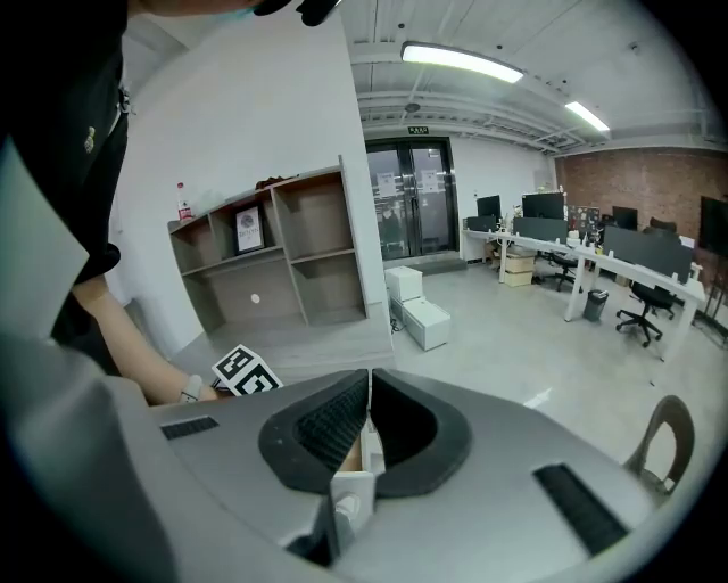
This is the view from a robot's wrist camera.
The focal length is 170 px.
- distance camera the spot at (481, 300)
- 203.6 cm
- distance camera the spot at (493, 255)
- 293.5 cm
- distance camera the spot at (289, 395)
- 7.1 cm
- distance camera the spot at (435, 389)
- 7.5 cm
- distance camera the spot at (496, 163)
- 273.6 cm
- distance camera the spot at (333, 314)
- 76.0 cm
